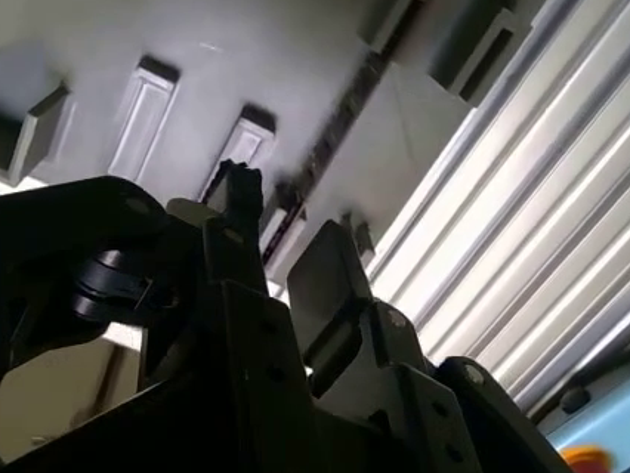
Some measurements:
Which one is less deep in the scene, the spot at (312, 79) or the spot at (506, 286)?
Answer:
the spot at (312, 79)
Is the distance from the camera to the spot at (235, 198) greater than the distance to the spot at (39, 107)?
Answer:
no
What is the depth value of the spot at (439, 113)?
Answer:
around 26.2 cm
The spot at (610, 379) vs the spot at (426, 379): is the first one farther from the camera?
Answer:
yes
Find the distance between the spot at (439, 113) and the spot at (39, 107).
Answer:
around 16.7 cm
